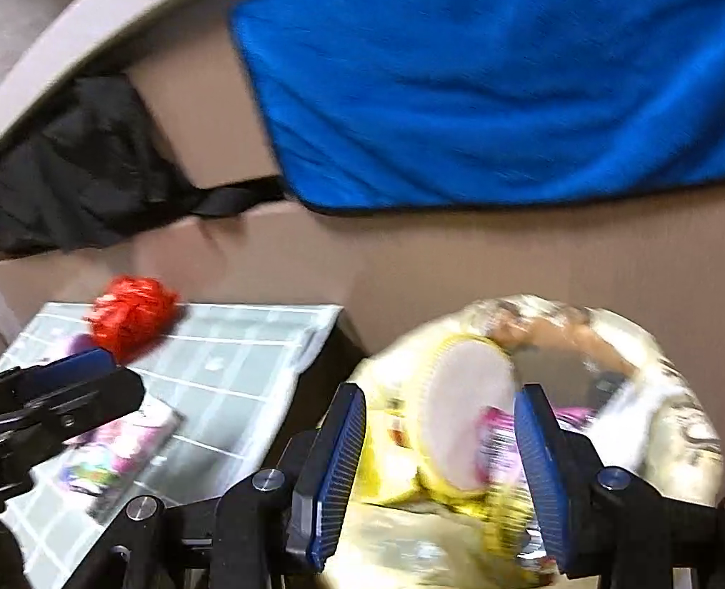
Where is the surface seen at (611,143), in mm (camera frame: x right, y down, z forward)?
(138, -86, 208)

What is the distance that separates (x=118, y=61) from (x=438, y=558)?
1.396ft

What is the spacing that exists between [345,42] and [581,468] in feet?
0.804

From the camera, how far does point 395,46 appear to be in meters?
0.220

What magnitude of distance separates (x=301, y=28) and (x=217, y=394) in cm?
26.6

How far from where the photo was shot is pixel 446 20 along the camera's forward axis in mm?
202

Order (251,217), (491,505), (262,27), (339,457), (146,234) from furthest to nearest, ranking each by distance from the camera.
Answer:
(146,234) → (251,217) → (262,27) → (491,505) → (339,457)

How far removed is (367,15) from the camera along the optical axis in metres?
0.214

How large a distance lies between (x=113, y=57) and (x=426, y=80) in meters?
0.283

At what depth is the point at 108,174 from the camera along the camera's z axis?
0.376 m

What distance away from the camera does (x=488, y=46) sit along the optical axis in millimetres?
202

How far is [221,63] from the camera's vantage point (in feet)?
0.899

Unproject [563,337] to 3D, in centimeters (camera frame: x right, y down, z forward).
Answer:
(12.5, 2.8, 25.4)

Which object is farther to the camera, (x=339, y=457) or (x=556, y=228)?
(x=556, y=228)

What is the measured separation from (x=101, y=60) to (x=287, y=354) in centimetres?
31.3

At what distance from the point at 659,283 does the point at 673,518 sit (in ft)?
0.822

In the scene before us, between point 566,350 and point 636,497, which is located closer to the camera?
point 636,497

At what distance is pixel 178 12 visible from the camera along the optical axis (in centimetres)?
25.7

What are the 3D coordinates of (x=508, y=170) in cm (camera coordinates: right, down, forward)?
(8.5, -7.4, 24.2)

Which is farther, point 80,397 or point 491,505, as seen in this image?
point 491,505

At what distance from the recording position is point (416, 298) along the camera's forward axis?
0.339 metres

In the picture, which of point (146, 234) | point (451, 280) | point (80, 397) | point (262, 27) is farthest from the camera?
point (146, 234)

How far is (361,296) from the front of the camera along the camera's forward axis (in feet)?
1.181
